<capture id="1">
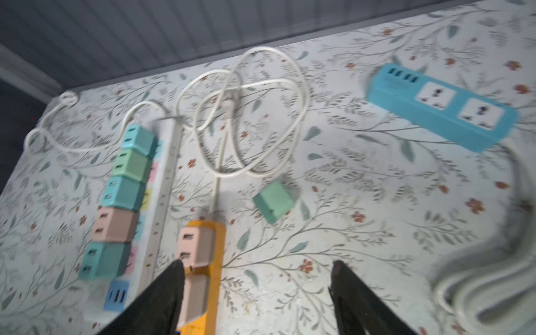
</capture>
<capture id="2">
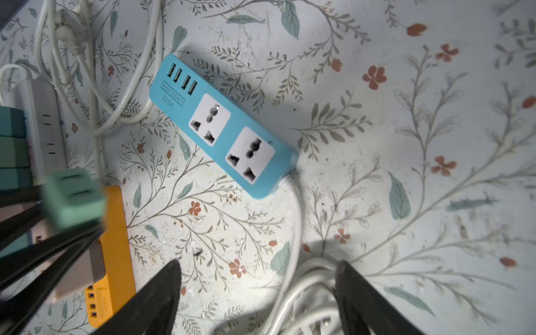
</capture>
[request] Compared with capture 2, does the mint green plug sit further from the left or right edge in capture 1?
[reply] Left
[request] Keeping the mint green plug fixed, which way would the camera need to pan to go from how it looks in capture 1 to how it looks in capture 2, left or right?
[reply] Right
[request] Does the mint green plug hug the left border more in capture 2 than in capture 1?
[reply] Yes
